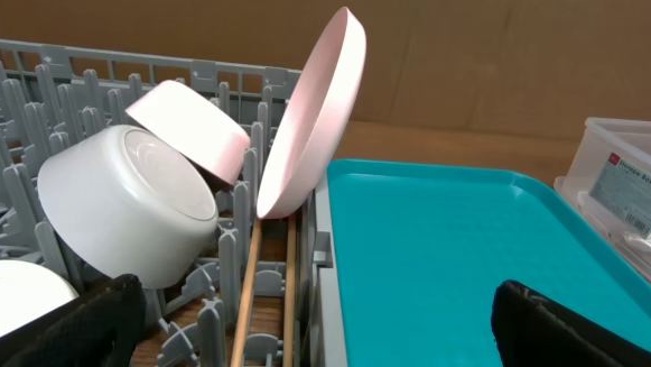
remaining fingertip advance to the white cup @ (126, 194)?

About 10.2 centimeters

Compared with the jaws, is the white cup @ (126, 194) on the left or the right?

Left

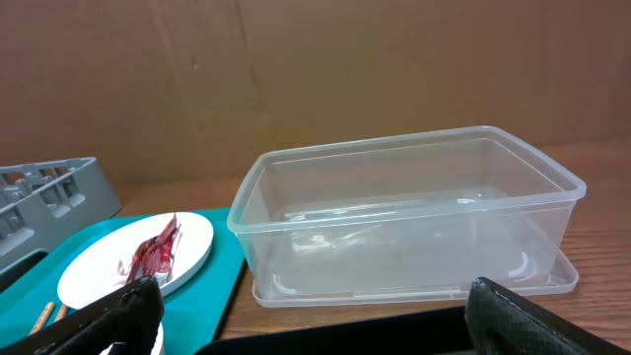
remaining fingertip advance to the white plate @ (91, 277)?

About 23.0 centimeters

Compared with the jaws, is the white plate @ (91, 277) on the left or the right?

Left

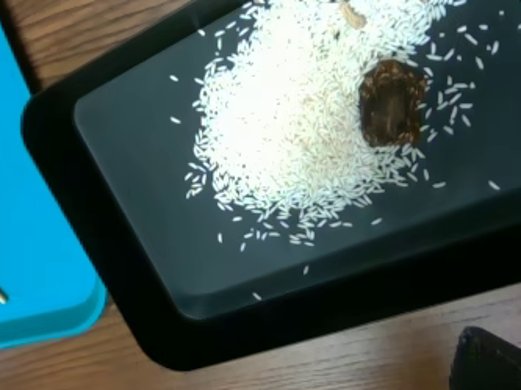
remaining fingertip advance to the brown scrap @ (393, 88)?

About 17.7 centimeters

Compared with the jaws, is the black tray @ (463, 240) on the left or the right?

Right

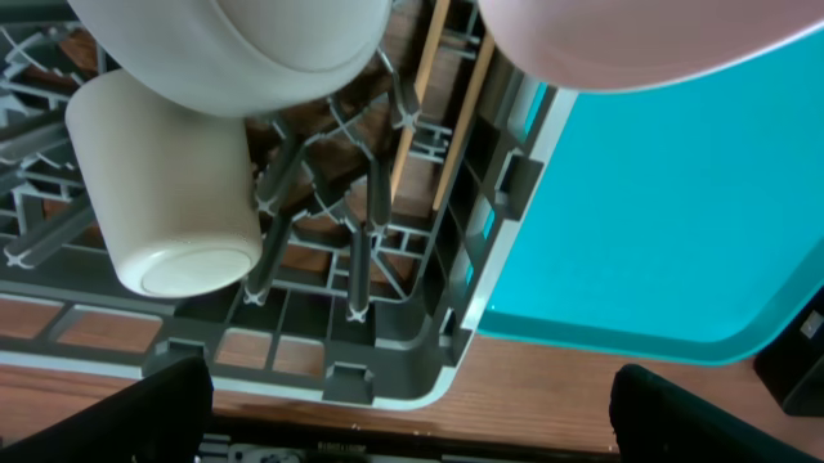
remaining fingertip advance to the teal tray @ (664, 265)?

About 21.7 centimeters

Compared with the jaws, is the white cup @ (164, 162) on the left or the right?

Left

